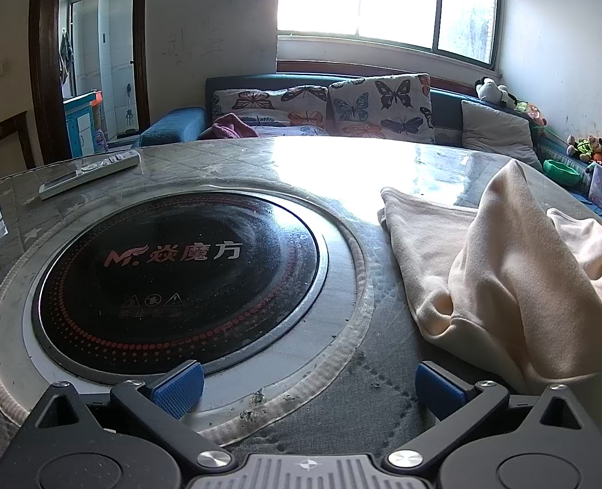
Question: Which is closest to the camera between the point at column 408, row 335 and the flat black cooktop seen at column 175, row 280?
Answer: point at column 408, row 335

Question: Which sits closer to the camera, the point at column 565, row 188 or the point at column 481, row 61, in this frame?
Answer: point at column 565, row 188

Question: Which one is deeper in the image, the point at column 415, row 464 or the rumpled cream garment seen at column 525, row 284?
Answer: rumpled cream garment seen at column 525, row 284

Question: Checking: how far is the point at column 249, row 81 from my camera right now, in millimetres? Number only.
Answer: 1651

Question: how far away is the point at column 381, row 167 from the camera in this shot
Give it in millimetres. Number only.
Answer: 416

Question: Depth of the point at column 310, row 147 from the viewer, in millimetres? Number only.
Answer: 473

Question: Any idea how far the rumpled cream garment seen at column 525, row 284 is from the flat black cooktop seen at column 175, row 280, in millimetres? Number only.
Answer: 209

